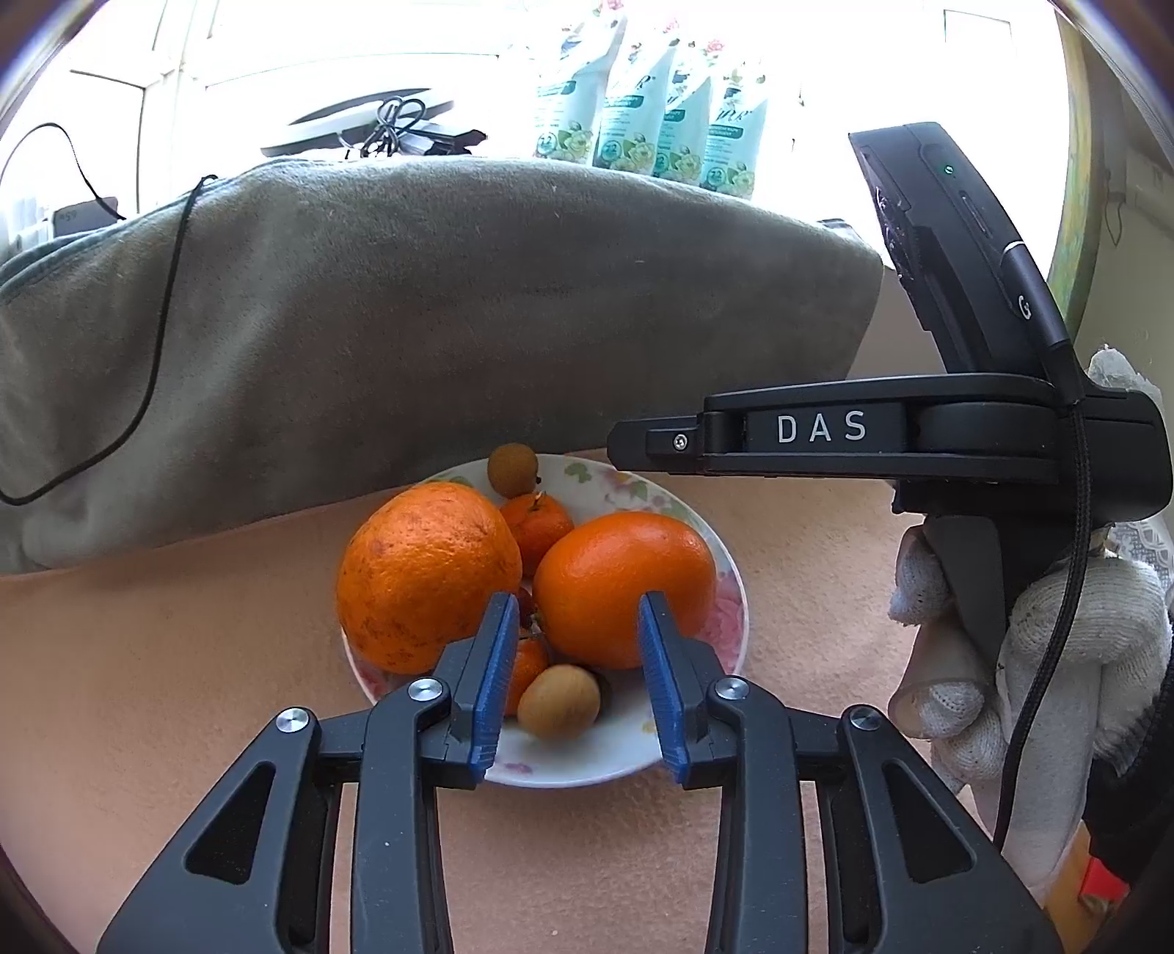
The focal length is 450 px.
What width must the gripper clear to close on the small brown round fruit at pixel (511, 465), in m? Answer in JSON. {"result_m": 0.026}
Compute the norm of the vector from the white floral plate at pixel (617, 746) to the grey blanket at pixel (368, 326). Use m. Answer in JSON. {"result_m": 0.196}
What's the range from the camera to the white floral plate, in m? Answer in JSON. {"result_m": 0.139}
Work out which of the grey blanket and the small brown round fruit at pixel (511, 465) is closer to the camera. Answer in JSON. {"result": "grey blanket"}
